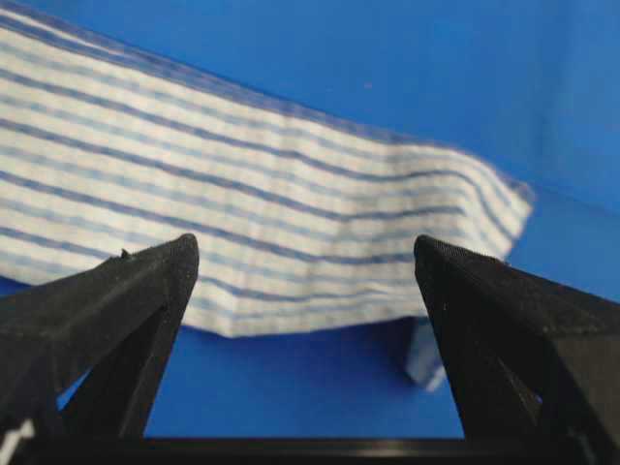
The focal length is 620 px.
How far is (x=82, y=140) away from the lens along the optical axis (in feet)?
1.001

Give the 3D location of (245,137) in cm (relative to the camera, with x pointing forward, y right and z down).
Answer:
(32.1, -2.8, -4.8)

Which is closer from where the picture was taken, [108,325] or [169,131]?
[108,325]

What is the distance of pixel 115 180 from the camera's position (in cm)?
30.2

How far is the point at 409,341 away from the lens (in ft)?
1.010

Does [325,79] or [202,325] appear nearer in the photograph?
[202,325]

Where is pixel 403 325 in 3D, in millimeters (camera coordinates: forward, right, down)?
(310, 53, 48)

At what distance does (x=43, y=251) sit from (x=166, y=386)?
84 millimetres

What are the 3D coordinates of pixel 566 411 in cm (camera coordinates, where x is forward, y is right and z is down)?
(8.8, 3.8, 2.6)

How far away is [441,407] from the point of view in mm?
301

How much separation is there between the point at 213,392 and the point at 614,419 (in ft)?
0.700

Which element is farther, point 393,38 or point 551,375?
point 393,38

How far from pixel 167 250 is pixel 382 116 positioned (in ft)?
0.784

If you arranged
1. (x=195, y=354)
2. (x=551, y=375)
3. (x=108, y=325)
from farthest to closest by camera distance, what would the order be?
(x=195, y=354)
(x=108, y=325)
(x=551, y=375)

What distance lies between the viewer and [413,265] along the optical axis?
0.299 metres

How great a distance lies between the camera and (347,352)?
0.299 meters

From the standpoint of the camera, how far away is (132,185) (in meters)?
0.303

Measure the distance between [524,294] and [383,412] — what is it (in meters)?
0.196

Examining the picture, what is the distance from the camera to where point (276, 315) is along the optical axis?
0.961 ft

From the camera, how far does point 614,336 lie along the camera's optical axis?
92 mm

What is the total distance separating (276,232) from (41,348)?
22.1cm

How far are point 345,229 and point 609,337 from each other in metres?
0.227

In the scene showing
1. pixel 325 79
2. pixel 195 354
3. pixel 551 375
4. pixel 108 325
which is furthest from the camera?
pixel 325 79
